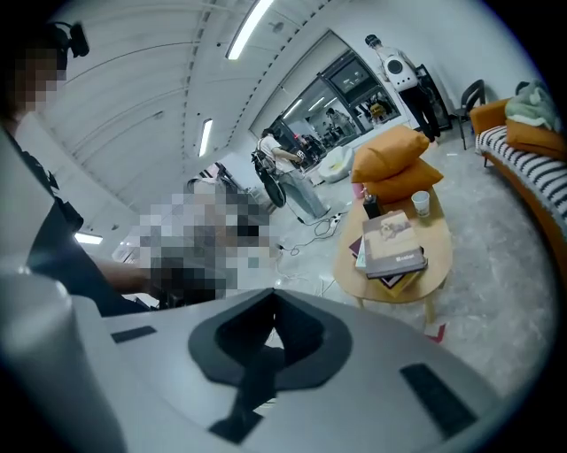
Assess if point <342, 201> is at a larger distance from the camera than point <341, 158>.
No
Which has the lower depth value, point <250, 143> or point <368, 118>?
Point <368, 118>
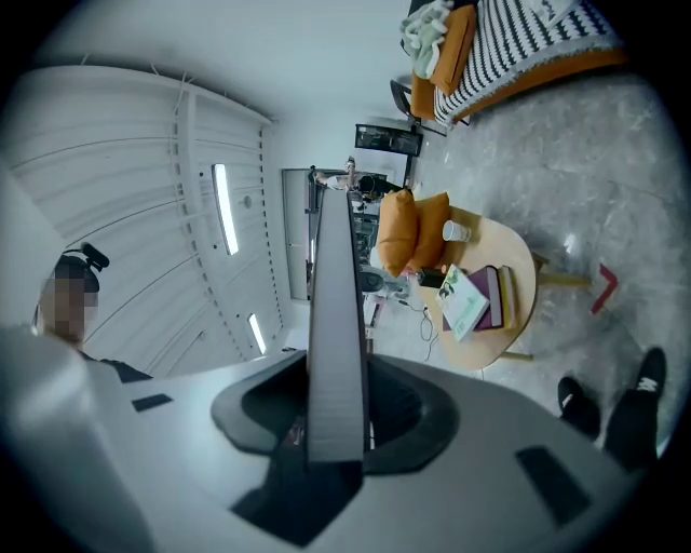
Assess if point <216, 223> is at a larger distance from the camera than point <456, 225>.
Yes
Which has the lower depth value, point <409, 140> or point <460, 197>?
Point <460, 197>
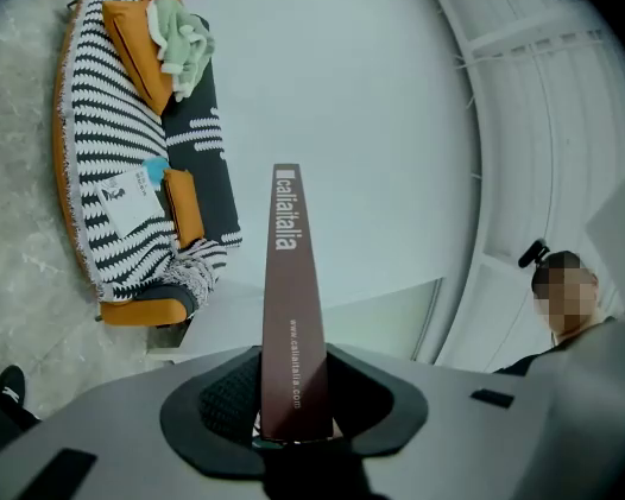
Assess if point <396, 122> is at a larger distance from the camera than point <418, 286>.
No
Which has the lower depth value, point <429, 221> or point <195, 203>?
Point <195, 203>
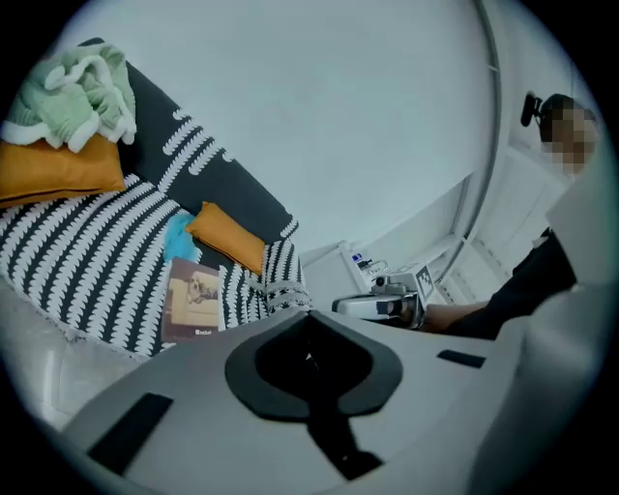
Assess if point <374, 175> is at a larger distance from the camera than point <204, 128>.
Yes
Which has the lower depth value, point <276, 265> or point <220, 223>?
Point <220, 223>
